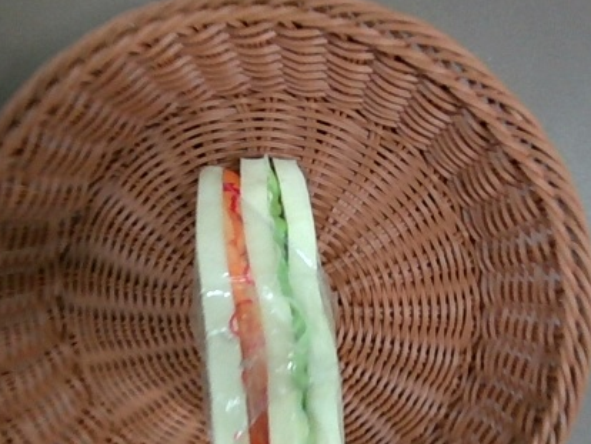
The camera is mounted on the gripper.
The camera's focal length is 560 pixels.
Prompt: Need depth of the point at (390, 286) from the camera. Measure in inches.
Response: Depth: 10.9 in.

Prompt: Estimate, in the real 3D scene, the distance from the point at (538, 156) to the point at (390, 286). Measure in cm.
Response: 9.2 cm

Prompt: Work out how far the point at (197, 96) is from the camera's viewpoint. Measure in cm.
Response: Somewhere near 26.7 cm.

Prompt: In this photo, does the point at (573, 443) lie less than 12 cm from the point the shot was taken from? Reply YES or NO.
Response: NO

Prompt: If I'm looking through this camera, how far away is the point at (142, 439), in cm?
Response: Estimated at 29.4 cm.

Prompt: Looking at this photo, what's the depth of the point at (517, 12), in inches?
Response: 10.9 in, roughly.

